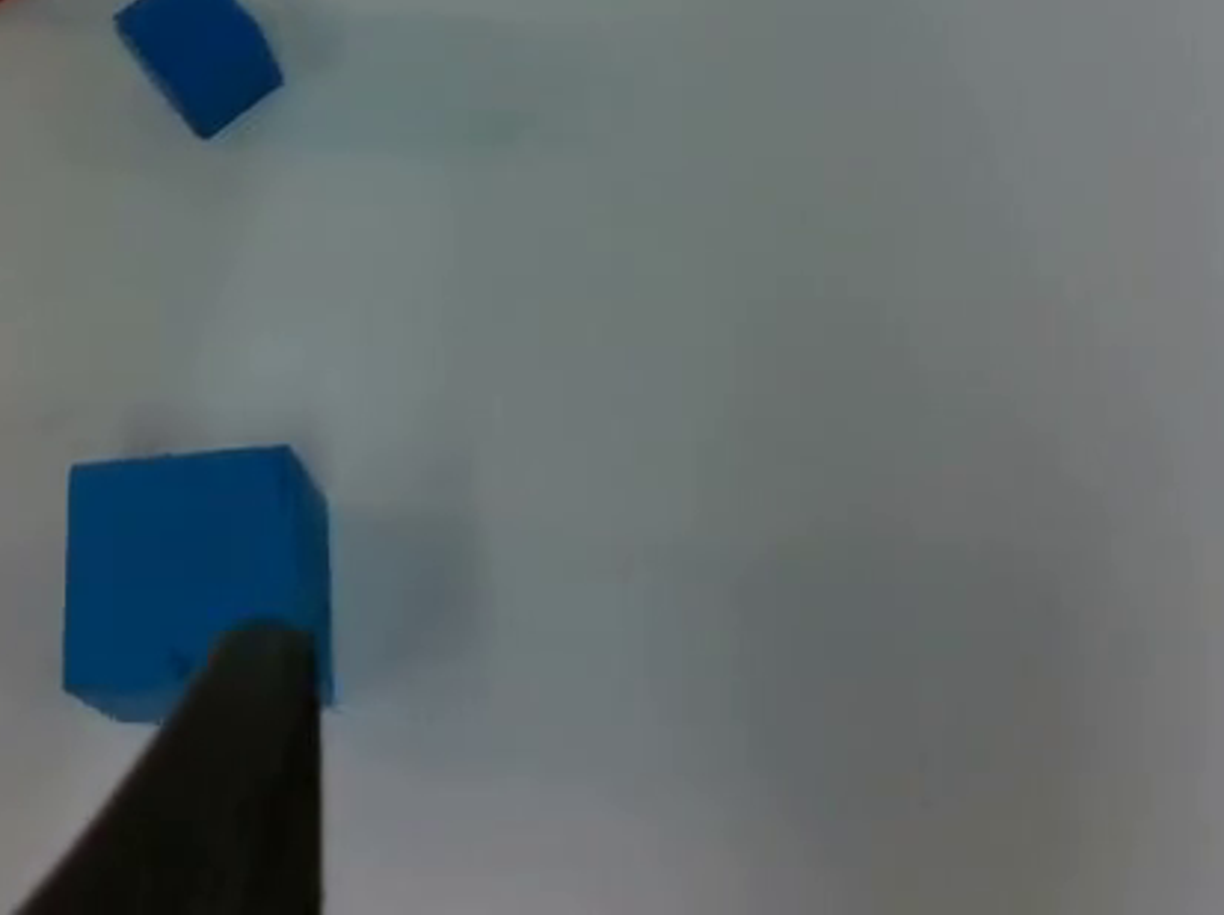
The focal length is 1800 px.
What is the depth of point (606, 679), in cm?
41.1
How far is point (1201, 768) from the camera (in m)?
0.389
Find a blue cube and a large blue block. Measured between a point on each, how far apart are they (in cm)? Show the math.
Blue cube: pixel (203, 48), depth ≈ 45.7 cm
Large blue block: pixel (191, 546), depth ≈ 38.5 cm
Offset across the image ≈ 11.5 cm
Depth offset = 45.7 − 38.5 = 7.2 cm
Straight-line distance = √(offset across the image² + depth offset²) = √(11.5² + 7.2²) = 13.6 cm
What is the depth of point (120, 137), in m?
0.482
